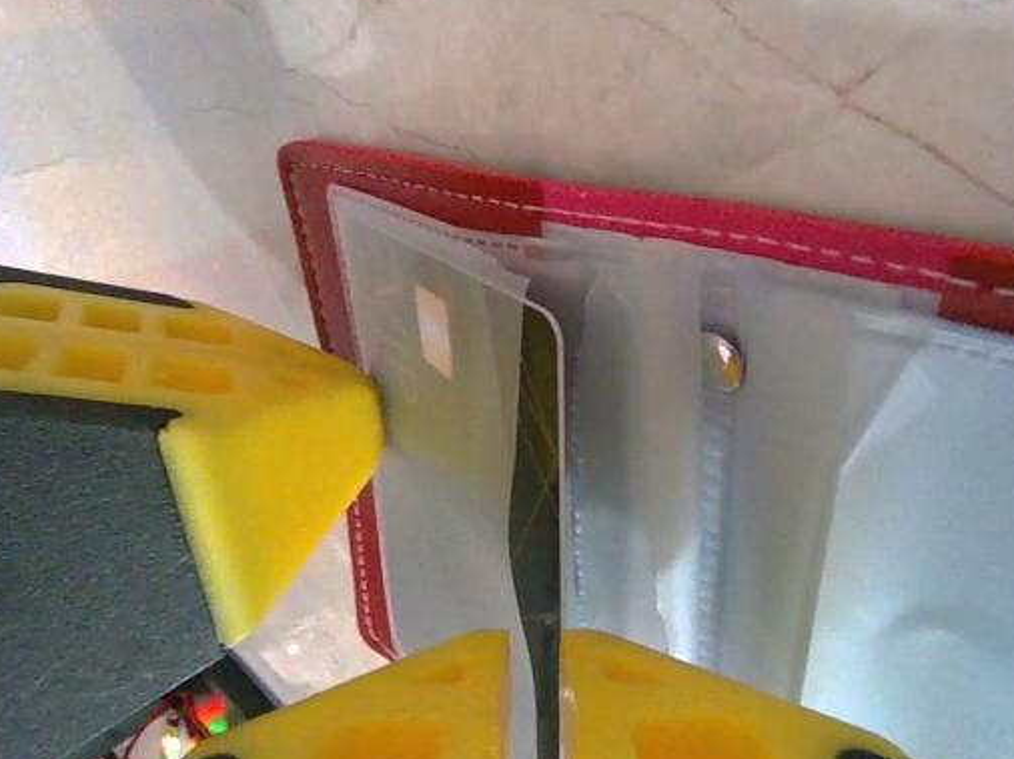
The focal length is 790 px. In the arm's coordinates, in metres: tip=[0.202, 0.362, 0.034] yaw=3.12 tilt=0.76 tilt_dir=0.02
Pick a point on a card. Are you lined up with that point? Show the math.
Card: pixel (461, 491)
Spot straight below the gripper: (614, 601)
Offset right in the picture ≈ -0.028 m
Offset up in the picture ≈ 0.004 m
Picture right, in the arm's axes = (cos(yaw), sin(yaw)) = (cos(3.12), sin(3.12)) = (-1.000, 0.022)
Picture up, in the arm's axes = (-sin(yaw), cos(yaw)) = (-0.022, -1.000)
Move = offset right × picture right + offset up × picture up = -0.028 × (-1.000, 0.022) + 0.004 × (-0.022, -1.000) = (0.028, -0.005) m
Goal = tip + move = (0.202, 0.362) + (0.028, -0.005) = (0.230, 0.357) m
Distance to move = √(0.028² + (-0.005)²) = 0.028 m
Lined up (within 0.02 m)? 0.028 ≥ 0.02, so no
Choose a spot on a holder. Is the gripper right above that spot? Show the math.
Holder: pixel (792, 227)
Spot straight below the gripper: (614, 601)
Offset right in the picture ≈ 0.016 m
Offset up in the picture ≈ 0.052 m
Picture right, in the arm's axes = (cos(yaw), sin(yaw)) = (cos(3.12), sin(3.12)) = (-1.000, 0.022)
Picture up, in the arm's axes = (-sin(yaw), cos(yaw)) = (-0.022, -1.000)
Move = offset right × picture right + offset up × picture up = 0.016 × (-1.000, 0.022) + 0.052 × (-0.022, -1.000) = (-0.017, -0.052) m
Goal = tip + move = (0.202, 0.362) + (-0.017, -0.052) = (0.185, 0.310) m
Distance to move = √((-0.017)² + (-0.052)²) = 0.055 m
Lined up (within 0.02 m)? 0.055 ≥ 0.02, so no
